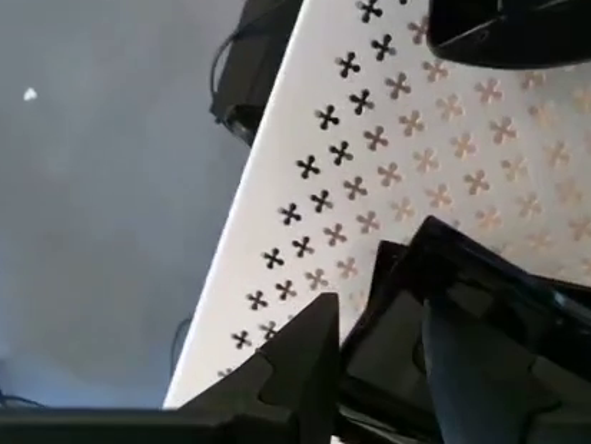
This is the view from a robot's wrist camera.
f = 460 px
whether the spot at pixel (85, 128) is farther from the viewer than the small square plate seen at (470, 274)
Yes
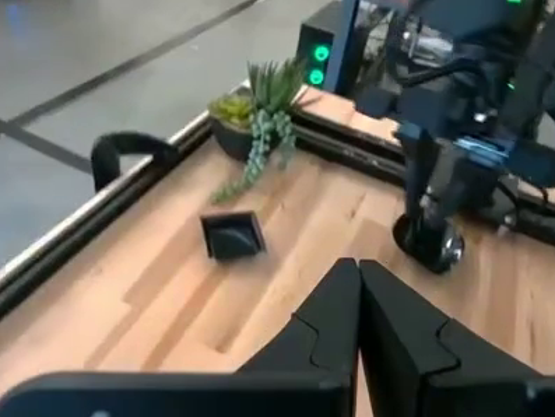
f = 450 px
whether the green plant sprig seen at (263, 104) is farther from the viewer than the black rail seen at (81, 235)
Yes
